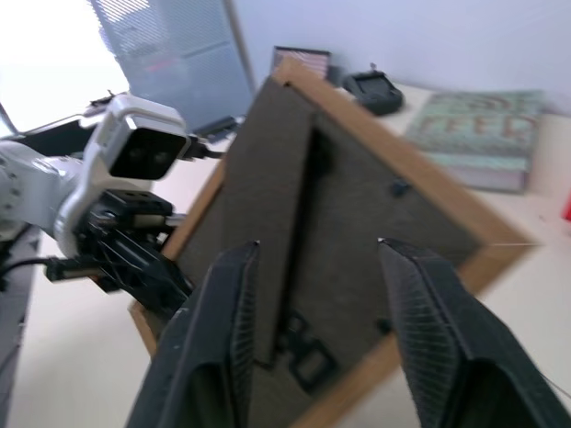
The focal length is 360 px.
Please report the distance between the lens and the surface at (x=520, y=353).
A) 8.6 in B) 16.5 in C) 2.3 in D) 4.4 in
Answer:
C)
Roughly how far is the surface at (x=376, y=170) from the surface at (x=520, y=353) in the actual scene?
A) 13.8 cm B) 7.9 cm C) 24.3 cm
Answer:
B)
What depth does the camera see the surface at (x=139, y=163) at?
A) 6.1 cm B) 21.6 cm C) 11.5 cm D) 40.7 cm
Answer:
B)
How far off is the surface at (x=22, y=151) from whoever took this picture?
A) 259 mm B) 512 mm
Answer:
A)
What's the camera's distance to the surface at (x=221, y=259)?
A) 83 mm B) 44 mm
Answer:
A)
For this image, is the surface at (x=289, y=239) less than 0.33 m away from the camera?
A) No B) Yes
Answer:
B)
